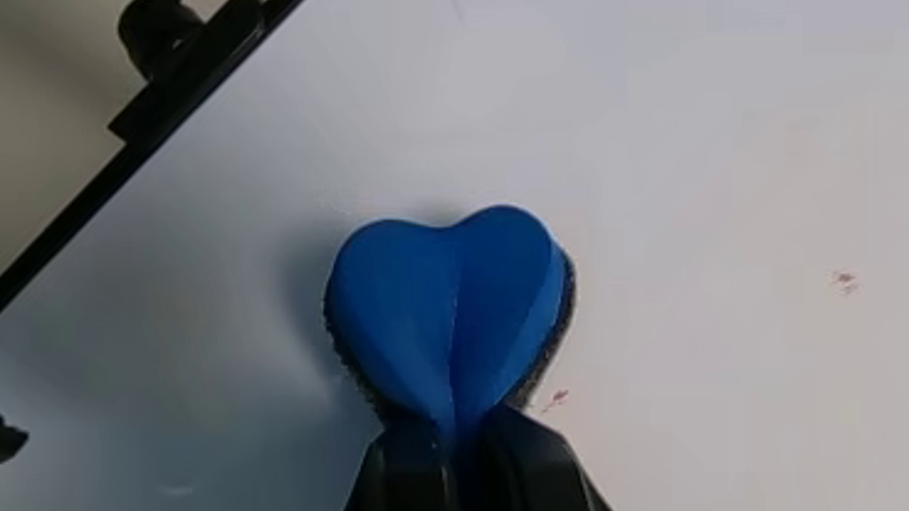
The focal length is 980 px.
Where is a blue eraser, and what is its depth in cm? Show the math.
Position in the image: (448, 302)
Endpoints: (356, 379), (543, 224)
Size in the image = sqrt((543 - 356)^2 + (379 - 224)^2) = 243 px
Actual size: about 3.7 cm
Depth = focal length * actual size / size in the image = 980 * 3.7 / 243 = 14.9 cm
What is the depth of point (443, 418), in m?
0.13
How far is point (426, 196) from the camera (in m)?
0.18
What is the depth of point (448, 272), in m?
0.14
